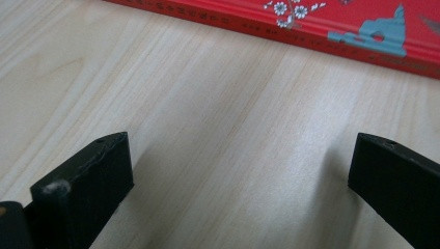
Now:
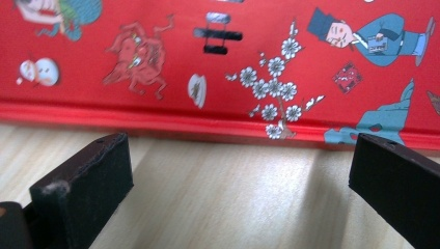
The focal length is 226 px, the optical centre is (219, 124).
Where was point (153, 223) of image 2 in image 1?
[200, 170]
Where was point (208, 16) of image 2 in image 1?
out of view
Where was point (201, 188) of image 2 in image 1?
[245, 141]
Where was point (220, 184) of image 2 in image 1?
[263, 138]
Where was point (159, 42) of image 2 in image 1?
out of view
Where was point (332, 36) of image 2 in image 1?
out of view
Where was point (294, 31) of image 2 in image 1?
out of view
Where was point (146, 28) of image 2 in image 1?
out of view
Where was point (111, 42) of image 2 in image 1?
out of view
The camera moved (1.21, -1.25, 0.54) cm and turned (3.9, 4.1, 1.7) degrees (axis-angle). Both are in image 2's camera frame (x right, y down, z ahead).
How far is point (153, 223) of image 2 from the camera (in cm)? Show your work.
In image 1: (200, 170)
Lens distortion: small
Corrected for the turn = (200, 170) rotated by (-3.9, -4.1, -1.7) degrees = (185, 188)
Disparity in y = 188 - 223 = -35 px
Pixels from centre = 188 - 124 = 64 px
Depth = (focal length * move down - pixels from centre * move ahead) / disparity = (226 * (-1.25) - 64 * 0.54) / (-35) = (-282.5 - 34.56) / (-35) = -317.06 / (-35) = 9.1 cm
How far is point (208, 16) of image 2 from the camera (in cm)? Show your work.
In image 1: out of view, so can't triangulate
Depth by eye: about 8.8 cm
